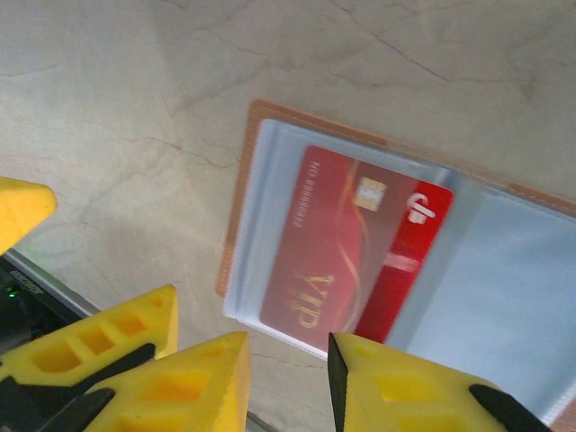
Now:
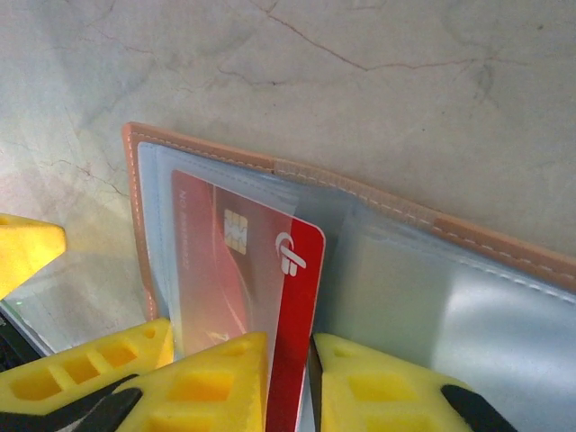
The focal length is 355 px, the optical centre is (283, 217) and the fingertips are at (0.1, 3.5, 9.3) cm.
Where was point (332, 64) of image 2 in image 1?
[423, 75]
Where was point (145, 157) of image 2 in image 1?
[267, 132]
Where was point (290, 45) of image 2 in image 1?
[392, 60]
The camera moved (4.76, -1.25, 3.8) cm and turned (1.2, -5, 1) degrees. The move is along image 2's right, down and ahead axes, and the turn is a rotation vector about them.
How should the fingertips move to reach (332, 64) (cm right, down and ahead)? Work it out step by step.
In image 1: (423, 75)
Lens distortion: small
Without the rotation = (423, 75) rotated by (-1.2, 5, -1) degrees = (456, 75)
Disparity in x = 456 − 332 = 124 px
Pixels from centre = 456 − 283 = 173 px
Depth = (focal length × move right − pixels from centre × move ahead) / disparity = (355 × 4.76 − 173 × 3.8) / 124 = (1689.8 − 657.4) / 124 = 1032.4 / 124 = 8.3 cm
Right of the camera = (x − centre x) × depth / focal length = (332 − 283) × 8.3 / 355 = 1.1 cm
Down from the camera = (y − centre y) × depth / focal length = (64 − 217) × 8.3 / 355 = -3.6 cm
Offset = (right, down, depth) − fingertips = (1.1, -3.6, 8.3) − (0.1, 3.5, 9.3) = (1.0, -7.1, -1.0) cm
Would the fingertips close on that exact spot? no
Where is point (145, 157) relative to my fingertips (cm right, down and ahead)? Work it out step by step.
In image 1: (267, 132)
Lens distortion: small
Without the rotation = (267, 132) rotated by (-1.2, 5, -1) degrees = (297, 140)
Disparity in x = 297 − 145 = 152 px
Pixels from centre = 297 − 283 = 14 px
Depth = (focal length × move right − pixels from centre × move ahead) / disparity = (355 × 4.76 − 14 × 3.8) / 152 = (1689.8 − 53.2) / 152 = 1636.6 / 152 = 10.8 cm
Right of the camera = (x − centre x) × depth / focal length = (145 − 283) × 10.8 / 355 = -4.2 cm
Down from the camera = (y − centre y) × depth / focal length = (157 − 217) × 10.8 / 355 = -1.8 cm
Offset = (right, down, depth) − fingertips = (-4.2, -1.8, 10.8) − (0.1, 3.5, 9.3) = (-4.3, -5.3, 1.5) cm
Would the fingertips close on that exact spot? no
